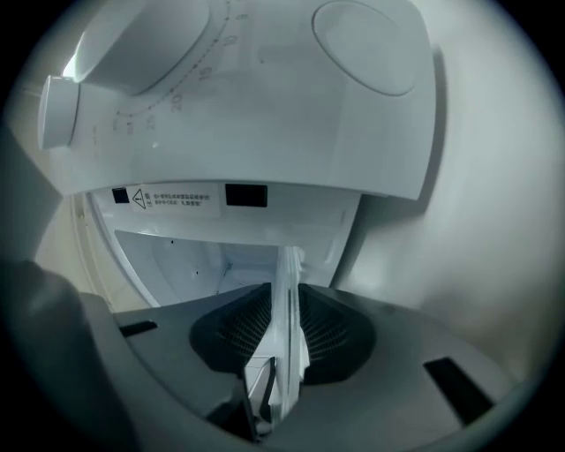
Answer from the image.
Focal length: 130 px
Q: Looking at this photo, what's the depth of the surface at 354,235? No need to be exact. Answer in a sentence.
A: The estimated depth of the surface at 354,235 from the camera is 0.10 metres.
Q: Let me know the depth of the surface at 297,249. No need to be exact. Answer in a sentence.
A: The distance from the camera to the surface at 297,249 is 0.09 metres.
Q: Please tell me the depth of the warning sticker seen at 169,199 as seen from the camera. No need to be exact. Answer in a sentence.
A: Measured from the camera, the warning sticker seen at 169,199 is 0.07 metres away.
